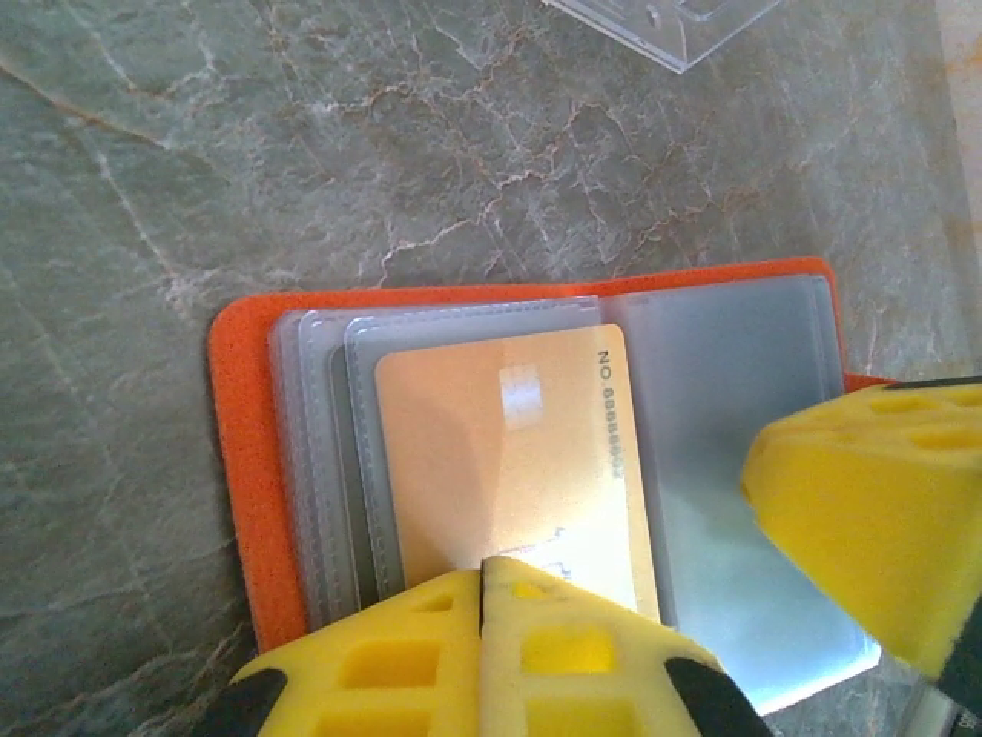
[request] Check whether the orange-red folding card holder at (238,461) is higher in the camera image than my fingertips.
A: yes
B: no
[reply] A
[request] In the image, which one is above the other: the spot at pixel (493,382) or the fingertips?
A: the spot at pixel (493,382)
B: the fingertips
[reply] A
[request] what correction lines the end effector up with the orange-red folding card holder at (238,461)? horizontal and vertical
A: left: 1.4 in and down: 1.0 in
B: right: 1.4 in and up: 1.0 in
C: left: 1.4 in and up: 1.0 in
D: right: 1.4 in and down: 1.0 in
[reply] C
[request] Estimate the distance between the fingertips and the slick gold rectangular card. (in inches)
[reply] 0.9 in
